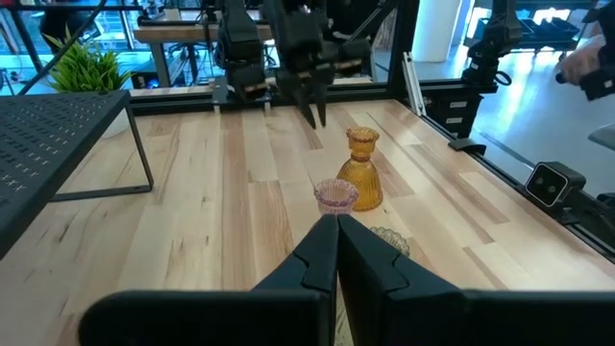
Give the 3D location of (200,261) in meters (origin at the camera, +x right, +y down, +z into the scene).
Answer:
(-0.116, 0.091, 0.329)

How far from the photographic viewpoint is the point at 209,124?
2.106ft

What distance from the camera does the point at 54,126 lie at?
0.278m

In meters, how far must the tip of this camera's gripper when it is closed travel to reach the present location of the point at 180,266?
0.269

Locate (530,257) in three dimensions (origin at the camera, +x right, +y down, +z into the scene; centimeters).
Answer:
(24.4, 8.9, 34.0)

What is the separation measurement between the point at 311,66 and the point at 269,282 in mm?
384

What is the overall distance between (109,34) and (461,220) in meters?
4.384

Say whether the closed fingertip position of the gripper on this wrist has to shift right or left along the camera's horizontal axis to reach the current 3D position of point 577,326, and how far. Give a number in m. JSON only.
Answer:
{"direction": "right", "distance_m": 0.021}

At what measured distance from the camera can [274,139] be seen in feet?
1.915

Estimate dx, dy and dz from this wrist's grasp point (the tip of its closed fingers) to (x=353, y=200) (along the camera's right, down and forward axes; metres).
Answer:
(0.028, 0.003, 0.167)

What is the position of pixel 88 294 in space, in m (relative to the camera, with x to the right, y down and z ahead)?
(-0.210, 0.112, 0.292)

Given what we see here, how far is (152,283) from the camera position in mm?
305

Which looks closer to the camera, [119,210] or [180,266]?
[180,266]

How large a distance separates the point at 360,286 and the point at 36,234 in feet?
1.442

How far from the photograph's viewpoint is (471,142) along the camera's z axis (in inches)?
21.88

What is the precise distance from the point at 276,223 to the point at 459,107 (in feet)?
2.187

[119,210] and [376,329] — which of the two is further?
[119,210]

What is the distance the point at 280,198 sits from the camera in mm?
426

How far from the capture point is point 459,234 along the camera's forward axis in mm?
368

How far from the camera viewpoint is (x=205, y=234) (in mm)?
365

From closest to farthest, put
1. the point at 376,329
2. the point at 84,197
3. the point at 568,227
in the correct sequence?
the point at 376,329 < the point at 568,227 < the point at 84,197

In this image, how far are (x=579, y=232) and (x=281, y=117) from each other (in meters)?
0.532

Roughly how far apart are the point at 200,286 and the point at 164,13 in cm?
263.8

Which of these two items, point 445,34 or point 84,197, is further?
point 445,34

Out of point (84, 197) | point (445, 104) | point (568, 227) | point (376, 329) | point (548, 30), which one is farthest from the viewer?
point (548, 30)

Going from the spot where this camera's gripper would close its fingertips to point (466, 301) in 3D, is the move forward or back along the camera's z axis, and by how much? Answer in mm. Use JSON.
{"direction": "back", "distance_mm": 75}

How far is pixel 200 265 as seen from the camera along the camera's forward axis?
0.325 metres
